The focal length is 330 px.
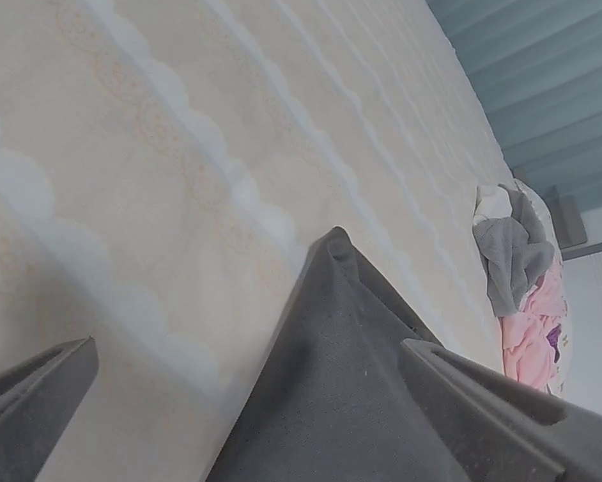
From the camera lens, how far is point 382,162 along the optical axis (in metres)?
0.27

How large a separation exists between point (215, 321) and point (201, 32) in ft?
0.47

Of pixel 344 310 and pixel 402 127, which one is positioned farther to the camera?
pixel 402 127

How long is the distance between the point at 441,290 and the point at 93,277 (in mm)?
306

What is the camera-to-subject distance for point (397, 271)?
0.835 ft

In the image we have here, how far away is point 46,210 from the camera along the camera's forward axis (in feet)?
0.28

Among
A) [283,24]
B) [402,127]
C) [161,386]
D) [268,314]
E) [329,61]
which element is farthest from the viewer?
[402,127]

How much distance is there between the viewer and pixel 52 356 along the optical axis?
7.0 cm

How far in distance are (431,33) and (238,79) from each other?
799 millimetres

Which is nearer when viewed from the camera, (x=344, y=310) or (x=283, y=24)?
(x=344, y=310)

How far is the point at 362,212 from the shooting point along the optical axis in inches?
9.08

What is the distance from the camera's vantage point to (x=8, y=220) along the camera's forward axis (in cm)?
7.7

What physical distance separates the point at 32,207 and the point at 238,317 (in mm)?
90

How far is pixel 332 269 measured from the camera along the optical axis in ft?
0.58

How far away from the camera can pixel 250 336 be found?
0.14m

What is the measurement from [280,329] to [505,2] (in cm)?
157.8

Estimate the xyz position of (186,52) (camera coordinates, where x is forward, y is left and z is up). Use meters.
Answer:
(0.139, 0.055, 0.092)

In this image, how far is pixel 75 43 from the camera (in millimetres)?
97

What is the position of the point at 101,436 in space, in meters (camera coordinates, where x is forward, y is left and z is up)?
(0.088, 0.061, -0.066)

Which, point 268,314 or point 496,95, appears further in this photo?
point 496,95

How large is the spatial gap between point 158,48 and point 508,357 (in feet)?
2.01

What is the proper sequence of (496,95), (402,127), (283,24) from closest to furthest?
(283,24)
(402,127)
(496,95)

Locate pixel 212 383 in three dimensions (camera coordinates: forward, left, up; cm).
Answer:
(12.4, 3.3, -5.6)
